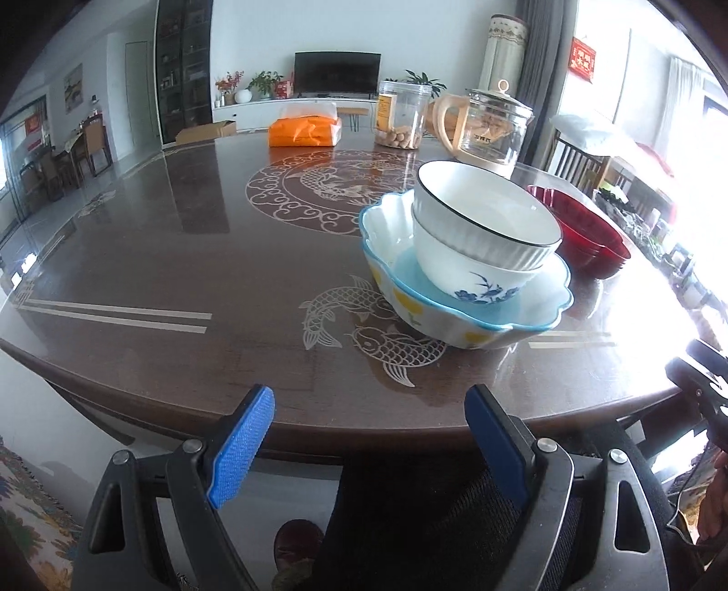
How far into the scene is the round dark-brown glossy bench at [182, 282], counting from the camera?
I'd estimate 21.0 centimetres.

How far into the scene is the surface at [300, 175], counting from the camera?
I'd estimate 37.6 centimetres.

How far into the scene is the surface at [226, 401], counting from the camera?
I'd estimate 14.8 centimetres.

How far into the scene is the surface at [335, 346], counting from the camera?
I'd estimate 18.4 centimetres.

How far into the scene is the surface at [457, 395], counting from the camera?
I'd estimate 16.7 centimetres.

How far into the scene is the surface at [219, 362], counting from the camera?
I'd estimate 16.6 centimetres.

